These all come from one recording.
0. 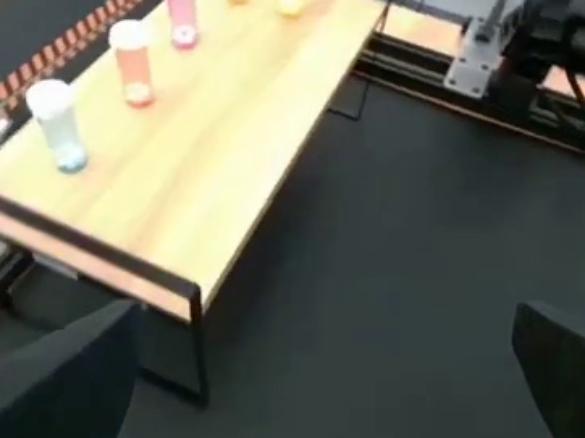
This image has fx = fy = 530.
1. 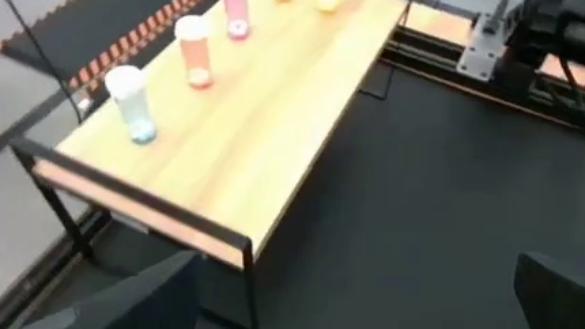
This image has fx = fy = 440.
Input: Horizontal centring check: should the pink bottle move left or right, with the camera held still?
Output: right
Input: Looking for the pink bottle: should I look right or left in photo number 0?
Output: left
